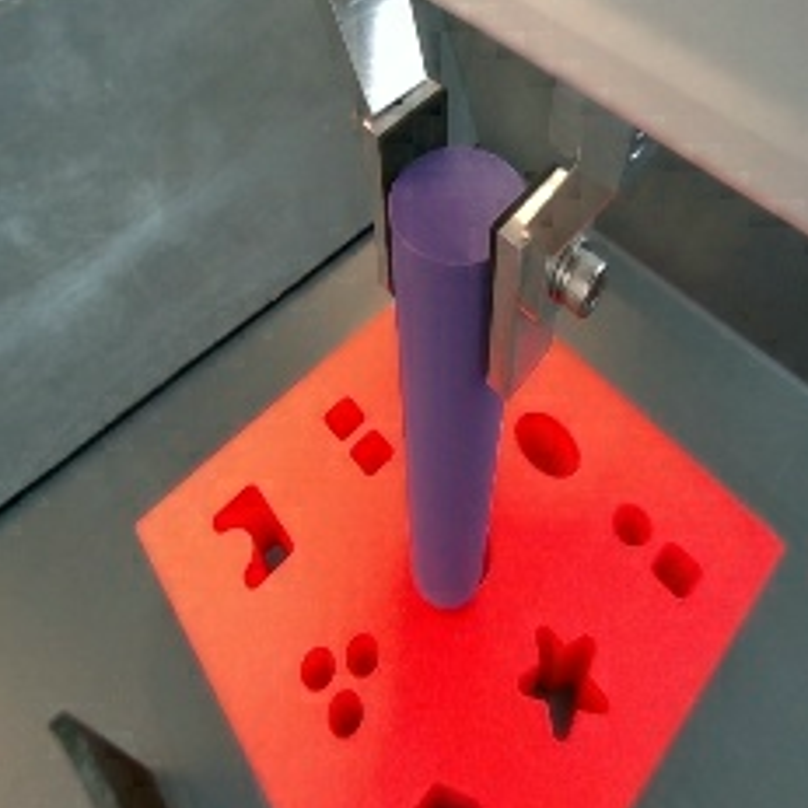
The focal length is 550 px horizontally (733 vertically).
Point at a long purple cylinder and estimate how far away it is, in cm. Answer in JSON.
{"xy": [445, 208], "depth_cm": 12.8}
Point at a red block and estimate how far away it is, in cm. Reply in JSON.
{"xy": [624, 575], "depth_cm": 25.1}
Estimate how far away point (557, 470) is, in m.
0.306
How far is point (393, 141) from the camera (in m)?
0.130
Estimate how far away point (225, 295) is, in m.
0.399
